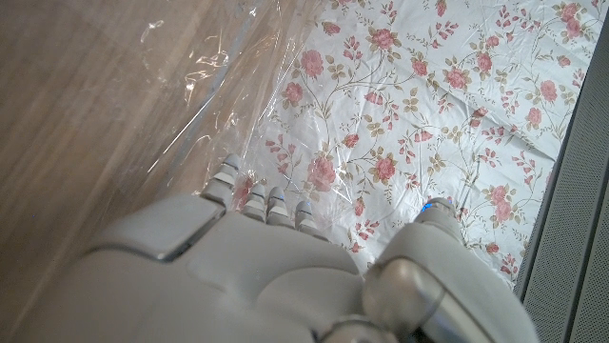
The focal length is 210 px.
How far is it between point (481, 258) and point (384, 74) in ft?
1.873

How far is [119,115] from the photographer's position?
0.148 m

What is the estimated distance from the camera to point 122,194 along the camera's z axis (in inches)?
7.15

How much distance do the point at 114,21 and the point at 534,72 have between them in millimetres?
996

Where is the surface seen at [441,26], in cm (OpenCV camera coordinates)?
(39.2, -41.5, 62.1)

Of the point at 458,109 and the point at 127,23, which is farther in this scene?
the point at 458,109

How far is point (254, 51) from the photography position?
0.318 meters

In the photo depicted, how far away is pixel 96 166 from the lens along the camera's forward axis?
0.147 meters

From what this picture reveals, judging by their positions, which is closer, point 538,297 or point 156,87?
point 156,87

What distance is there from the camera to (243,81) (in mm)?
322

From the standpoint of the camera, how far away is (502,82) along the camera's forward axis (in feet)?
2.106

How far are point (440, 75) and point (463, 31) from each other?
0.490 ft

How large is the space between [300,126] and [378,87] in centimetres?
24.9

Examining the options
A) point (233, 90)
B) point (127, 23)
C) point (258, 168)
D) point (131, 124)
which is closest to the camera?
point (127, 23)

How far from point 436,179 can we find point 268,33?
1.817 feet

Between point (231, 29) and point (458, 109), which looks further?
point (458, 109)

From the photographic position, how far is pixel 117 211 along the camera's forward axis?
0.604 ft

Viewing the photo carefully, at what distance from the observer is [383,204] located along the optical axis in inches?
22.94

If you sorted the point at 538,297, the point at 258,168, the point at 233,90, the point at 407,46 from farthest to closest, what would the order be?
1. the point at 538,297
2. the point at 407,46
3. the point at 258,168
4. the point at 233,90

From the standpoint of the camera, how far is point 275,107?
0.555m

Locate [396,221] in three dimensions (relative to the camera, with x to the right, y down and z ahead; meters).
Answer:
(0.243, 0.108, 0.580)

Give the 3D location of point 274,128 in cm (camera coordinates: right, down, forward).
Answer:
(-8.8, -12.3, 55.4)

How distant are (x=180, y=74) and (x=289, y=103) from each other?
392 millimetres
